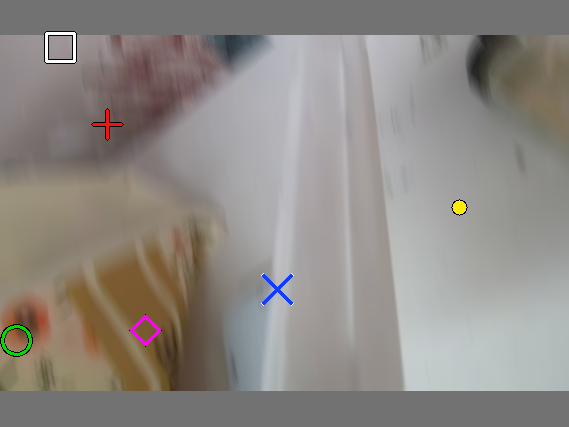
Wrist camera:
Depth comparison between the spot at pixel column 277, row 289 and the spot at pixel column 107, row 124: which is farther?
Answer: the spot at pixel column 107, row 124
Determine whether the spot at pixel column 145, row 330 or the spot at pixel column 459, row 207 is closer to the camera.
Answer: the spot at pixel column 459, row 207
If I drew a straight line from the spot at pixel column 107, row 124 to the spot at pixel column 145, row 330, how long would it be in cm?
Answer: 42.4 centimetres
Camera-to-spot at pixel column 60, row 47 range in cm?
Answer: 58.5 centimetres
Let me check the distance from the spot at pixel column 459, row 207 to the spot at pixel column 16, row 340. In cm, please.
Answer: 29.2 centimetres
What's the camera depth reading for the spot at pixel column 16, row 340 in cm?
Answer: 28.5 centimetres
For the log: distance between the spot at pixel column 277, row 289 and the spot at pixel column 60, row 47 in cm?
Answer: 59.0 centimetres
